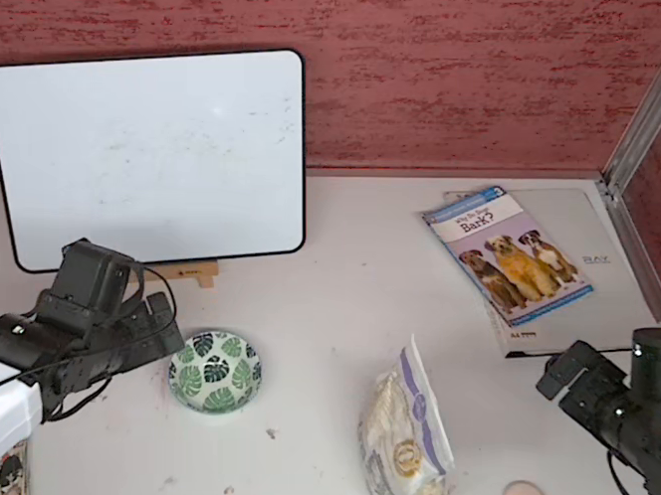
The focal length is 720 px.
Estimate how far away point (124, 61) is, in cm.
91.8
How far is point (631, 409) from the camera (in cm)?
64.5
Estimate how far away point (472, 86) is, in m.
1.13
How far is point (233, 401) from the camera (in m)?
0.94
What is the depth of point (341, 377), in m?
1.01
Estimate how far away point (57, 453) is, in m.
0.91
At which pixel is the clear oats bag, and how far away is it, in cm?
(408, 457), 76.7 cm
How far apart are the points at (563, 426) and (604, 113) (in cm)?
67.9
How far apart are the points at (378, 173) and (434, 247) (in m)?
0.21
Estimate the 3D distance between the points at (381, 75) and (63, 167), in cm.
50.7
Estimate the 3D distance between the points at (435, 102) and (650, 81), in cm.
32.9
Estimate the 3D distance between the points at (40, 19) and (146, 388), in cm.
55.0
